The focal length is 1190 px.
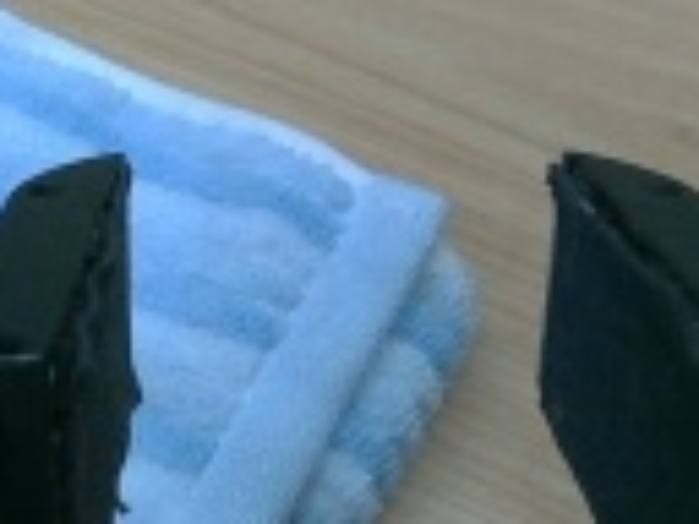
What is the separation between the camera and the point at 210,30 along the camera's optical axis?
21.6 cm

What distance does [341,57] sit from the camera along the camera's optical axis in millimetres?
214

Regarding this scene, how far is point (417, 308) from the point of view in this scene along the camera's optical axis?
16.6 centimetres

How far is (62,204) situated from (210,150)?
8.5cm

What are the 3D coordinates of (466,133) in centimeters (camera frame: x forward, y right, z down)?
(20.6, 2.0, -2.2)

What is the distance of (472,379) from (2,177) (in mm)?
77

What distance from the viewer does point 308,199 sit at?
16.7 centimetres

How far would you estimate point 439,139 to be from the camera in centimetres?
20.5

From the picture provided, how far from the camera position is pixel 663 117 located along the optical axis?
0.210 metres

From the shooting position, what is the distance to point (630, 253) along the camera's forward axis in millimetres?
89

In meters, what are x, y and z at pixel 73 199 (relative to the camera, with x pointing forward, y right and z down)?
(0.092, -0.022, -0.005)

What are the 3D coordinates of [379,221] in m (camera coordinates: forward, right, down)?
(0.166, 0.004, -0.006)

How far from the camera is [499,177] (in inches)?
7.90

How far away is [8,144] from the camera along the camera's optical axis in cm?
17.8
